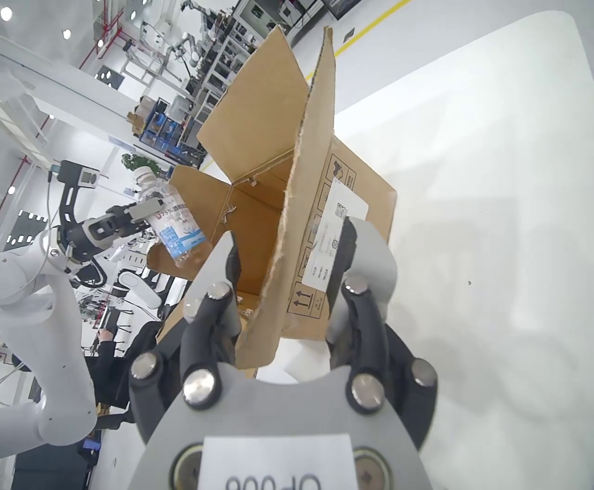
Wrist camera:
From the lens, the spot at (462, 185) is about 0.27 metres away.
In this photo, of the spot at (504, 257) and the spot at (146, 298), the one closer to the camera is the spot at (504, 257).
Relative to the camera, the spot at (167, 33) sits at a depth of 4.59 metres.
The distance from the camera to the spot at (87, 126) comes out to 4.48 metres.
Taking the spot at (361, 359) as the reference, the spot at (173, 129) is farther away by 5.05 metres.
A string stretched from the spot at (167, 33) to the spot at (504, 257) would measure 6.93 metres.
